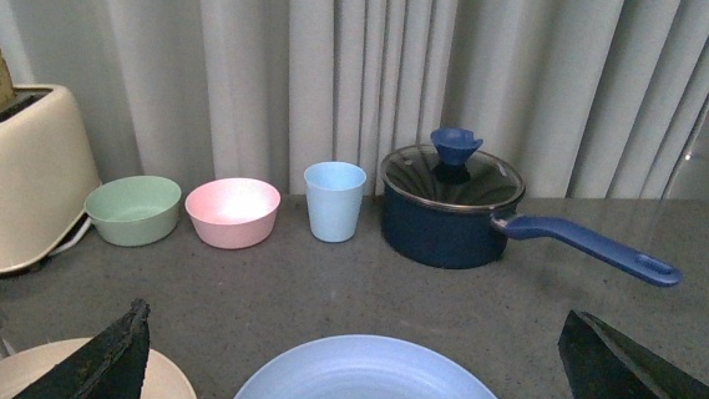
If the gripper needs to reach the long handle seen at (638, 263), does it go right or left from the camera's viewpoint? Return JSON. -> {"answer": "right"}
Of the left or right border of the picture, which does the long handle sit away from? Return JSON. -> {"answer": "left"}
